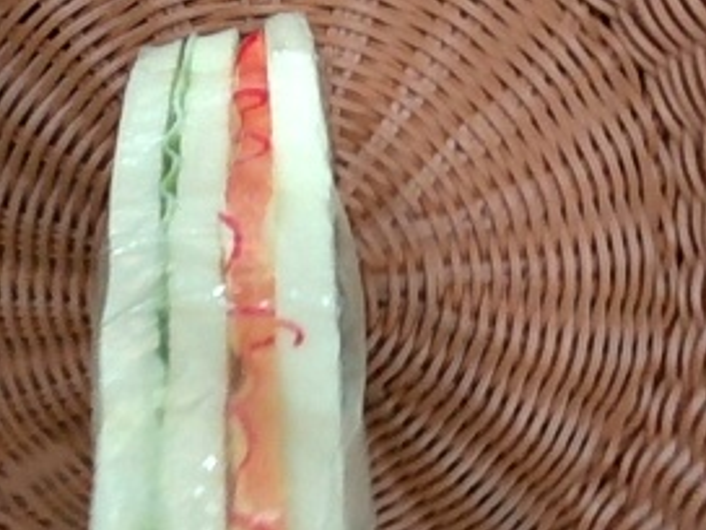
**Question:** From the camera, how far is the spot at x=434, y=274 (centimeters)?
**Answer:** 28.3 centimeters

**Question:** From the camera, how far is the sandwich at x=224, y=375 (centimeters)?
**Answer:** 19.6 centimeters

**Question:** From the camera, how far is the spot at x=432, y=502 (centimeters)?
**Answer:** 29.6 centimeters

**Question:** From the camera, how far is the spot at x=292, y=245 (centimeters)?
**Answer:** 20.9 centimeters

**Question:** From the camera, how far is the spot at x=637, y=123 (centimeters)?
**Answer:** 27.7 centimeters

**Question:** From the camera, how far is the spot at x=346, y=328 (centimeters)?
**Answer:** 22.2 centimeters

